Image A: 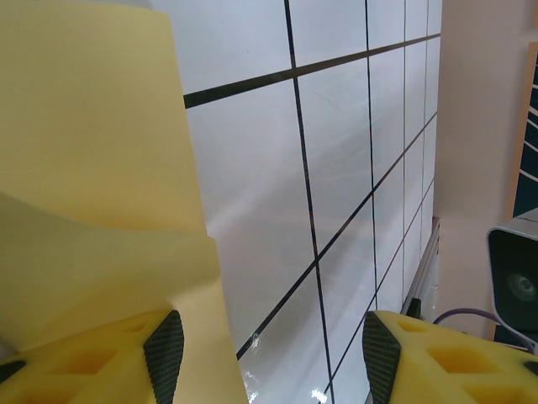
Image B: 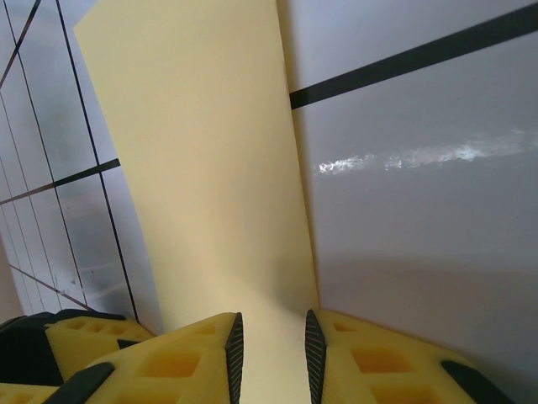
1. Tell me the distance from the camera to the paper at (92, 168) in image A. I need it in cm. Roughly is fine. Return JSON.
{"estimate_cm": 8}
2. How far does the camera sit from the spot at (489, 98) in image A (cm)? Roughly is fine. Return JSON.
{"estimate_cm": 49}
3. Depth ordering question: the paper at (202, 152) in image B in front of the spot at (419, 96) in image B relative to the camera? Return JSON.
{"estimate": false}
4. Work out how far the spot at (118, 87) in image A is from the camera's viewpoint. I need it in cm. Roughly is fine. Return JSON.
{"estimate_cm": 8}
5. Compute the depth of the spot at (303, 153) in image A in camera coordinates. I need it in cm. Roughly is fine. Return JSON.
{"estimate_cm": 16}
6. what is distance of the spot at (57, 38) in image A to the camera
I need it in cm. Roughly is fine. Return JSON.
{"estimate_cm": 7}
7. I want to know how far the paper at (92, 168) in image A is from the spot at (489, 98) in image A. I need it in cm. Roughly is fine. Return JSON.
{"estimate_cm": 57}
